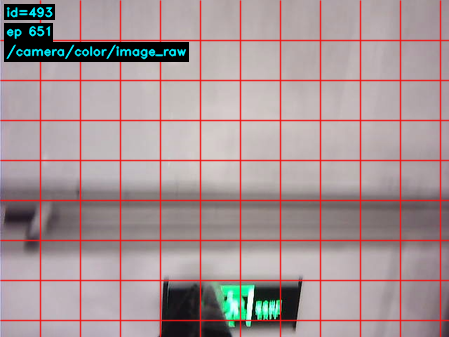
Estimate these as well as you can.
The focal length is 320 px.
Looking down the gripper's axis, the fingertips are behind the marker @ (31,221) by 249 millimeters.
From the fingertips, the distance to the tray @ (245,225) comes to 358 millimeters.
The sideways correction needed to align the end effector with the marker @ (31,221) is 250 millimeters to the left.
